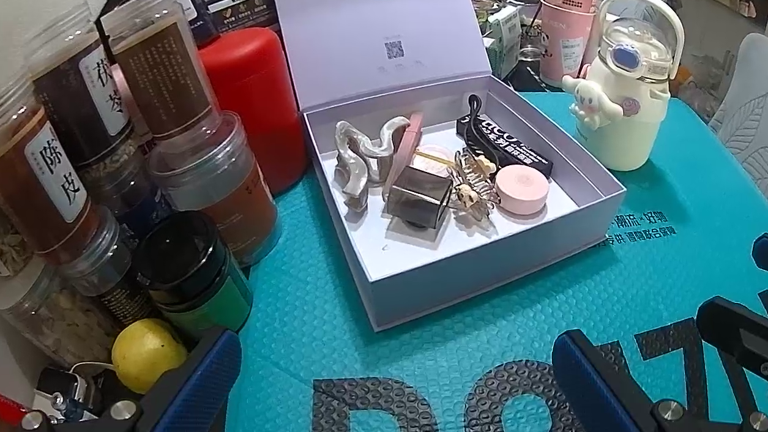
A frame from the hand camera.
farther of the cream character bottle at column 628, row 94 and the lemon at column 147, row 354: cream character bottle
required jaw opening for the round pink case at column 521, row 189 (centimeters): 4.8
3D dist the open lilac gift box at column 493, row 278 to the smoky square clip at column 417, row 198 (centimeters): 8.7
